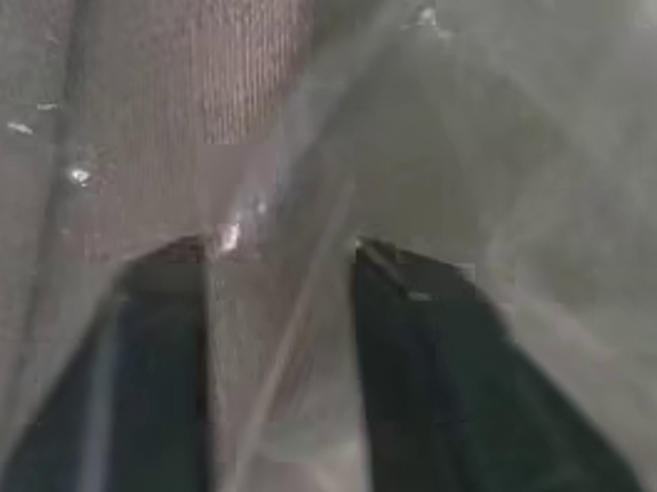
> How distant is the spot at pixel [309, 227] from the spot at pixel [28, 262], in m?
0.033 m
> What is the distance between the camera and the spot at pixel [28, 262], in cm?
11.1 cm
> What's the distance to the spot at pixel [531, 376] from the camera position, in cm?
7.9 cm
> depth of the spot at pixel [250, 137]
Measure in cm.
10.8 cm
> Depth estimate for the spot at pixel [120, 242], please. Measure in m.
0.112 m
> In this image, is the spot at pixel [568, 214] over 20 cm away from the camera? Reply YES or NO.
NO
